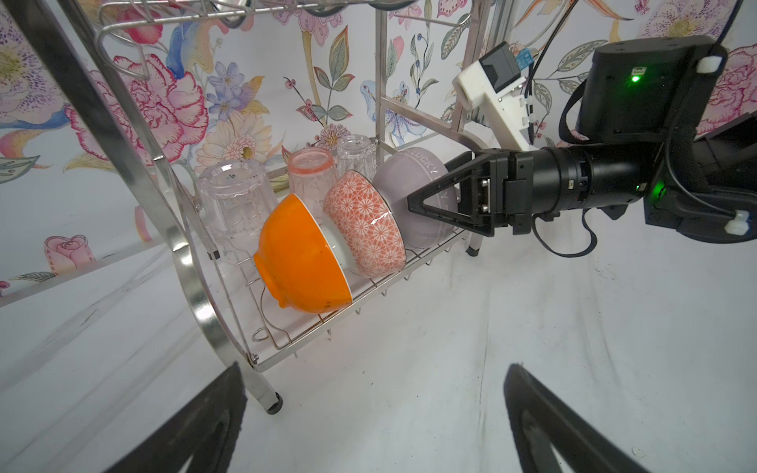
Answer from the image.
[request] In the wrist camera's frame, what's the left/right, up/down and forward/back translation from the orange bowl at pixel <295, 260> to the orange-and-white flower-patterned ceramic bowl at pixel <356, 207>?
[reply] right: 4.9 cm, then up: 4.3 cm, then forward: 2.5 cm
[request] Is the orange-and-white flower-patterned ceramic bowl at pixel <356, 207> too wide to fit in the gripper, which opens to 10 cm? Answer yes or no.
[reply] no
[request] Toward the lilac bowl at pixel <414, 166>, does the orange bowl at pixel <295, 260> need to move up or down in the image?
[reply] up
[request] From the camera's view, does the lilac bowl at pixel <414, 166> sit to the right or to the left of the orange bowl at pixel <295, 260>?
[reply] right
